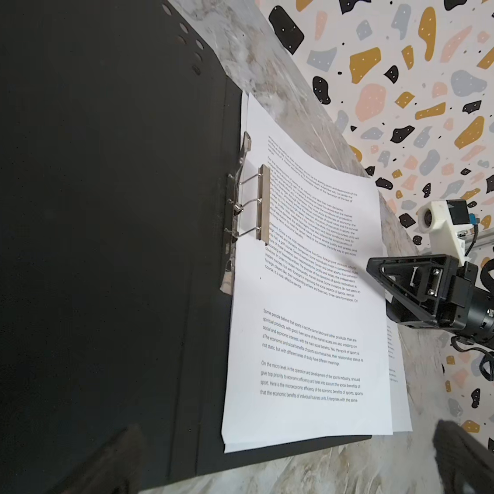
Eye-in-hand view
lateral correction for the metal clip at (262, 204):
Left 2.0 cm.
viewer distance to the metal clip at (262, 204):
23.6 cm.
gripper-frame vertical shift to the metal clip at (262, 204):
Up 2.9 cm.
